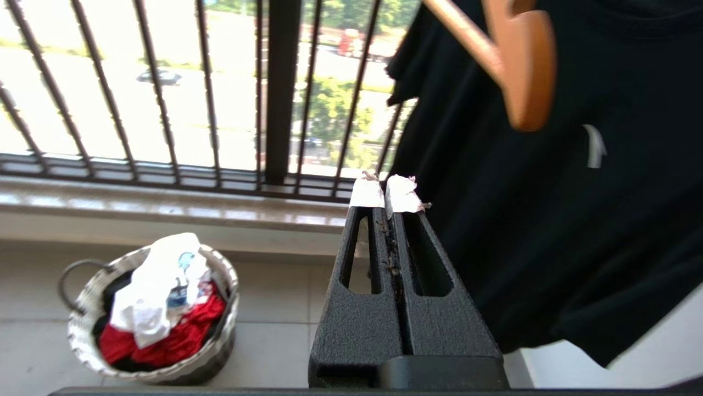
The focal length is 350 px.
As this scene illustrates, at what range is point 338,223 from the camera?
130.3 centimetres

